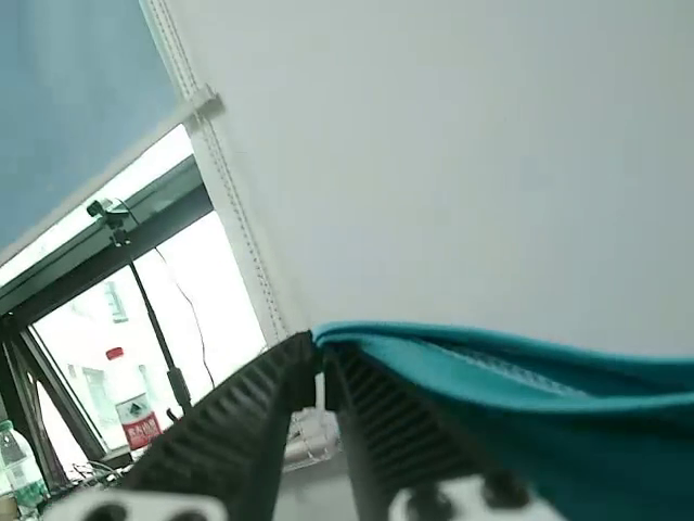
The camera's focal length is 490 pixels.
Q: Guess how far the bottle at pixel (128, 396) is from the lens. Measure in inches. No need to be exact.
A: approx. 39in
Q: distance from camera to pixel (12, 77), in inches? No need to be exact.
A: approx. 42in
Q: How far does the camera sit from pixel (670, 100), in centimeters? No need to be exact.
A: approx. 47cm
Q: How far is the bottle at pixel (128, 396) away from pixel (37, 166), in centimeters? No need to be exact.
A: approx. 52cm
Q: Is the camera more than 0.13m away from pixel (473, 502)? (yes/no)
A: no
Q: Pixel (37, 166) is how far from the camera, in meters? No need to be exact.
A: approx. 1.04m
